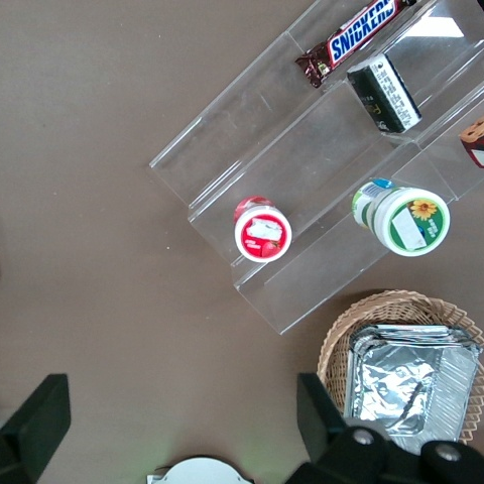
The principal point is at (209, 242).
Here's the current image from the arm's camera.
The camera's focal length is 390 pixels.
> Vector, fingertips to the green gum, camera axes x forward, y left, z up, millimetres.
152, -164, 72
> With x forward, y left, z up as the camera axes, give the position of the red-lidded bottle relative to the gripper's fingertips in millimetres.
219, -62, 66
